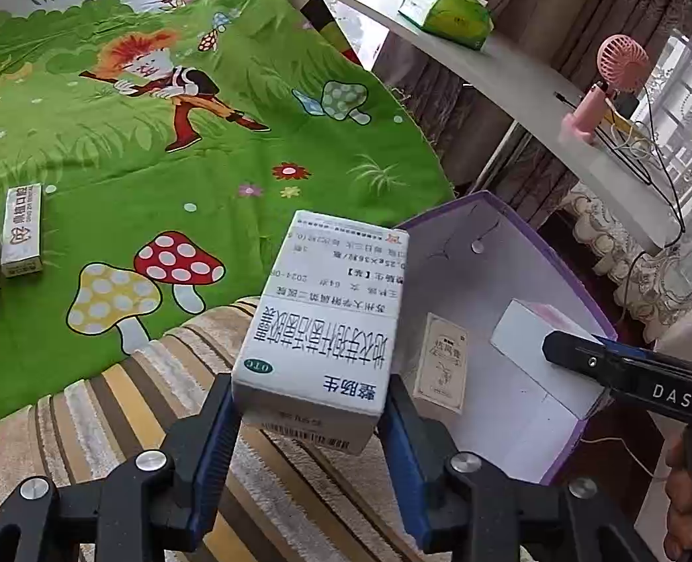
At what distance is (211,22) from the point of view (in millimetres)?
428

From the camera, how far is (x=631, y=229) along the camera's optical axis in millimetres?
412

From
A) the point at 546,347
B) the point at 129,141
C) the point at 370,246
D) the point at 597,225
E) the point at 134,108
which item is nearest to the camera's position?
the point at 370,246

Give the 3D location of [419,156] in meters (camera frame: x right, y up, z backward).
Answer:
(0.085, 0.139, -0.440)

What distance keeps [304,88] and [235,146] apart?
0.132 metres

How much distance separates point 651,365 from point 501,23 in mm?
1180

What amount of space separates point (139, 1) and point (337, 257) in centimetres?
58.2

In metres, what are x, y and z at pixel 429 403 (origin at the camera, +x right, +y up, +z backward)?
(0.072, -0.105, -0.335)

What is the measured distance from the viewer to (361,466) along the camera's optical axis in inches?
5.78

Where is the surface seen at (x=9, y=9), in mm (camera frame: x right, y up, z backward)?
(-452, 382, -320)

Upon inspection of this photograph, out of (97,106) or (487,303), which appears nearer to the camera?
(97,106)

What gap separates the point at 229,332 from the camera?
192 mm

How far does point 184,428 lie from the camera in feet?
0.280

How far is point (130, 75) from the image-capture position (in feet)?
1.283

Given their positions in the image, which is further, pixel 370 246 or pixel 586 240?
pixel 586 240

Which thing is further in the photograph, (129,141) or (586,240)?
(586,240)

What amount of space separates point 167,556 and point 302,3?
53.8 centimetres

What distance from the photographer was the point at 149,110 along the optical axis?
0.360m

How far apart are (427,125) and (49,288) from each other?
1163mm

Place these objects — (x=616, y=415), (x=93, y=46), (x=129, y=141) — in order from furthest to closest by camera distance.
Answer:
(x=616, y=415)
(x=93, y=46)
(x=129, y=141)

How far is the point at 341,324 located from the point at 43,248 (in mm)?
244

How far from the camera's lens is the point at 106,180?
0.286 meters

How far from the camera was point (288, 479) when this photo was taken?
0.131 metres
